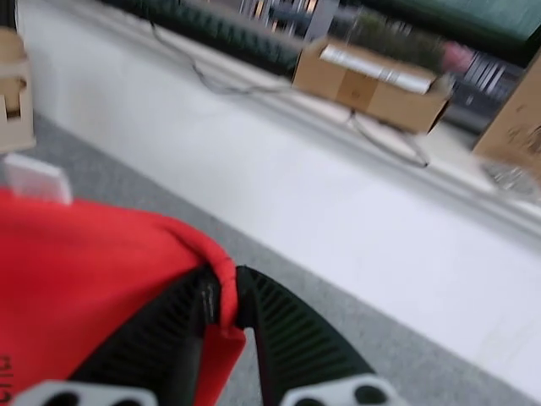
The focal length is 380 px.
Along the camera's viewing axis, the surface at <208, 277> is 12.1 cm out.
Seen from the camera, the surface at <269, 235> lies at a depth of 64.1 cm.
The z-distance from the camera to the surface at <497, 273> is 51.4 cm.
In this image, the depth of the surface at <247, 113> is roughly 56.2 cm.
